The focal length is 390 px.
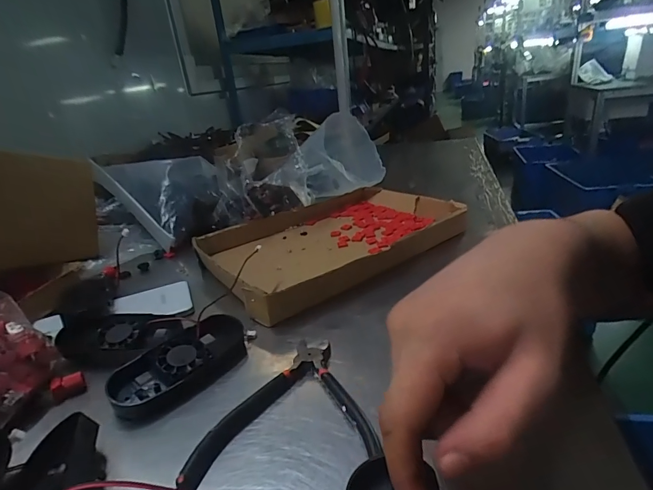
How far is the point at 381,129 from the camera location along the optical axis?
2274 mm

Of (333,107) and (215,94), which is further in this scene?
(333,107)

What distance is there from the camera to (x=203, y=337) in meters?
0.36

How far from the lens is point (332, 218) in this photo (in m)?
0.64

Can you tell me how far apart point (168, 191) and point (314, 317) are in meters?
0.38

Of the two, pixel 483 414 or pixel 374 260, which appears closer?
pixel 483 414

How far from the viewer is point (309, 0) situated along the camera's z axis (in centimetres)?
122.5

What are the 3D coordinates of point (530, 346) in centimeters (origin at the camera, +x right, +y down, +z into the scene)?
(8.6, 4.3, 16.5)

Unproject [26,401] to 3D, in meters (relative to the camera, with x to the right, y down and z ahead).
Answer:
(-0.232, 0.121, 0.300)

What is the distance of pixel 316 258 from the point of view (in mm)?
505

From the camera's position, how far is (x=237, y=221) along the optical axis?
609 mm

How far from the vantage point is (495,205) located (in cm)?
61.4

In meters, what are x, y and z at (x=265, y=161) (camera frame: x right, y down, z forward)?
(-0.166, -0.227, 1.061)

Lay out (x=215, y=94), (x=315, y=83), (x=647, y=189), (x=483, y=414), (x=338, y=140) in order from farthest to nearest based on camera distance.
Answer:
(x=647, y=189), (x=315, y=83), (x=215, y=94), (x=338, y=140), (x=483, y=414)

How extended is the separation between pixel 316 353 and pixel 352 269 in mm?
121

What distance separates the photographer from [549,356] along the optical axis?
16.3cm

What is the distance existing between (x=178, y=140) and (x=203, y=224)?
48.1 cm

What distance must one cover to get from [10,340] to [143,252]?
0.906 feet

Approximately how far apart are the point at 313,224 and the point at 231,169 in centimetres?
15.2

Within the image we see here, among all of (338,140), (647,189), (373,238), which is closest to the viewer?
(373,238)

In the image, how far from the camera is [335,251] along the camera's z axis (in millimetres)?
519

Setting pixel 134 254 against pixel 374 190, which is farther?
pixel 374 190

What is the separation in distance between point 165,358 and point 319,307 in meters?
0.15
